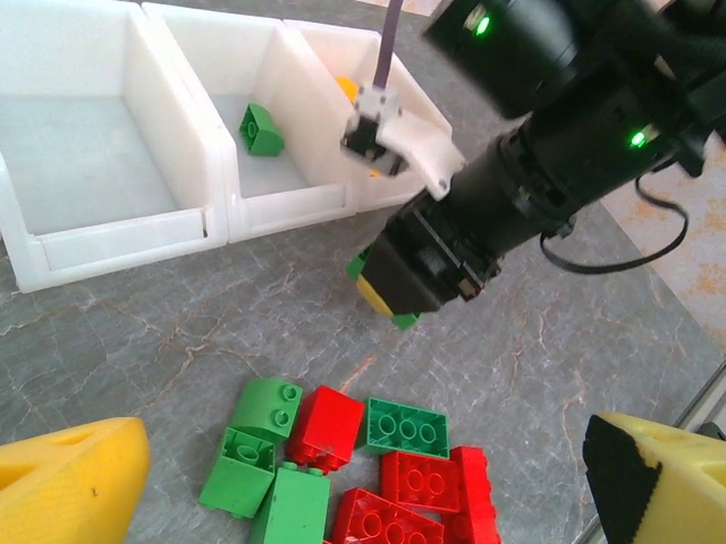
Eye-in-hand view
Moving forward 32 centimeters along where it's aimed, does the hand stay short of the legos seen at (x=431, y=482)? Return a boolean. false
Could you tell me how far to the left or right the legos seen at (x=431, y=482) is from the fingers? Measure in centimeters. right 4.6 centimeters
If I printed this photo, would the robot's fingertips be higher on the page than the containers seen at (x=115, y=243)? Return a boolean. false
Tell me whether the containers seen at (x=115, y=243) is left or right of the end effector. left
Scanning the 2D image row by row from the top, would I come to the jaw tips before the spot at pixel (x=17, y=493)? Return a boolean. true
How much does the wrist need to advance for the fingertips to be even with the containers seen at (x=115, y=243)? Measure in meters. 0.169 meters
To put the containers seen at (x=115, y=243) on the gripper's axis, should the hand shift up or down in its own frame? down
